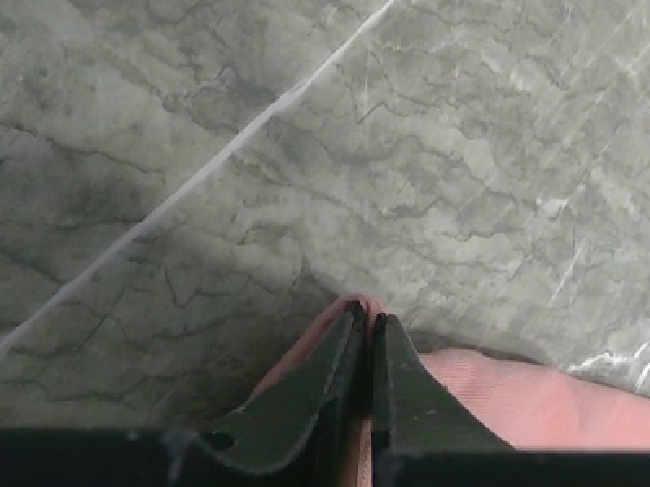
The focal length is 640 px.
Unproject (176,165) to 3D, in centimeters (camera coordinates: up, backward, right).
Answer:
(1.6, -13.9, -3.1)

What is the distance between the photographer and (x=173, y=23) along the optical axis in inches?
5.18

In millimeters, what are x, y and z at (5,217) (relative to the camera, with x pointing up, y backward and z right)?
(5, -124, -58)

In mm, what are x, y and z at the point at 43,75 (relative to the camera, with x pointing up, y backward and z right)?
(30, -122, -51)

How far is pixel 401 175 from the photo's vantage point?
0.568 ft

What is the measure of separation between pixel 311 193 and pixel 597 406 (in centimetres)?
17.2

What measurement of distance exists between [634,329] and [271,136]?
0.199 m

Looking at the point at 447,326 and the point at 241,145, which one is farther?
the point at 447,326

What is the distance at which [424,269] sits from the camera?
186 mm

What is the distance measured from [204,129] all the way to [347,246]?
0.050m

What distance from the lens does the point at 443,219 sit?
18.6cm

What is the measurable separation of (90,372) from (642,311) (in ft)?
0.746

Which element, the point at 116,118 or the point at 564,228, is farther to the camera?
the point at 564,228

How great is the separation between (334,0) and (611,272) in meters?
0.162

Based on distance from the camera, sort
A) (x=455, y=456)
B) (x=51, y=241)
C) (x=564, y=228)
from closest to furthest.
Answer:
1. (x=455, y=456)
2. (x=51, y=241)
3. (x=564, y=228)

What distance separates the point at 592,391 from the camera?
253 mm

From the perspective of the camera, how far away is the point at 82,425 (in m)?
0.141

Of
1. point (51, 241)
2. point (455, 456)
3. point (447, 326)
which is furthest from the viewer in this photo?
point (447, 326)

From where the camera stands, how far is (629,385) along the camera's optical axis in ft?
0.903

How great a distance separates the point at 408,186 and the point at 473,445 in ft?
0.355

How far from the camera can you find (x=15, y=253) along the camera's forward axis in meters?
0.126

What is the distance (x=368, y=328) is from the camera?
143 mm

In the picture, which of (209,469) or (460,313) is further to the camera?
(460,313)
